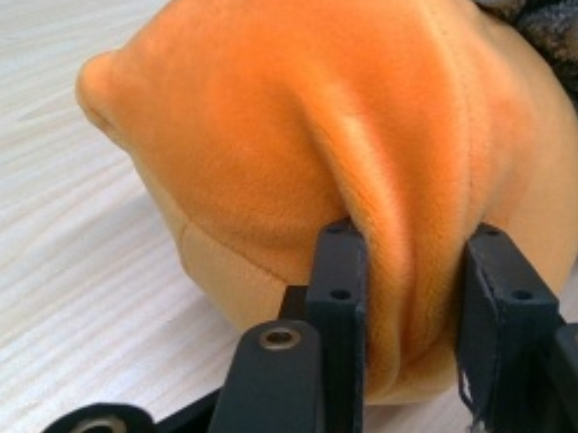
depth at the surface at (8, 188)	229 mm
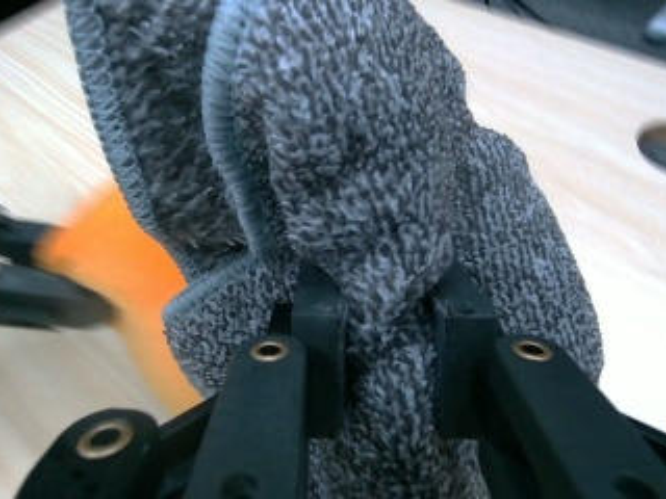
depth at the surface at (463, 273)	87 mm
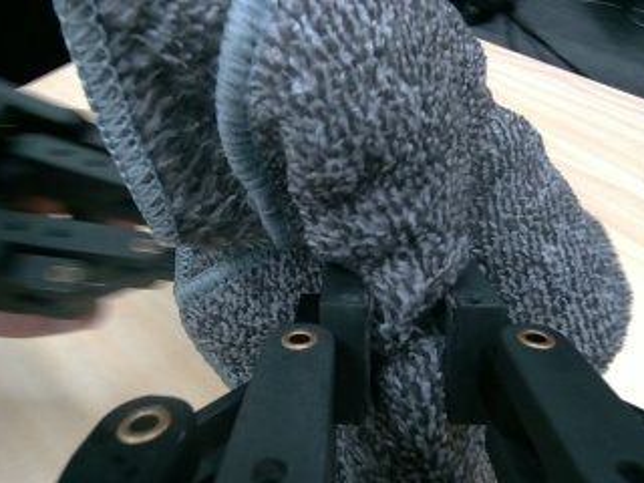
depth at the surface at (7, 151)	142 mm
